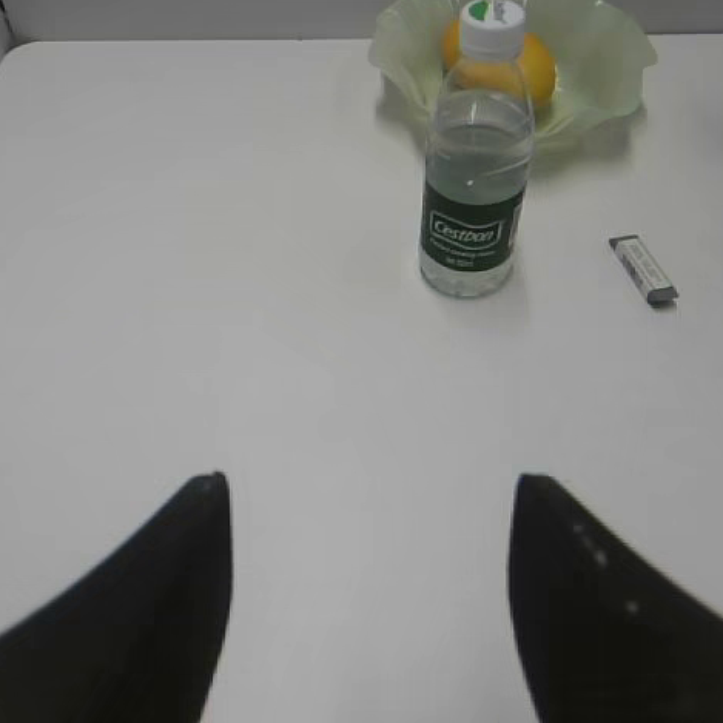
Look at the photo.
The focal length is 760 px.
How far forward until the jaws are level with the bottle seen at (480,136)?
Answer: About 30.3 cm along the axis.
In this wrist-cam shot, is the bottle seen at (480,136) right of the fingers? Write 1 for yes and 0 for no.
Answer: 1
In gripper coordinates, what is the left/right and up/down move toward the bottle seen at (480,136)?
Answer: It's 6.2 cm to the right and 2.7 cm up in the gripper's frame.
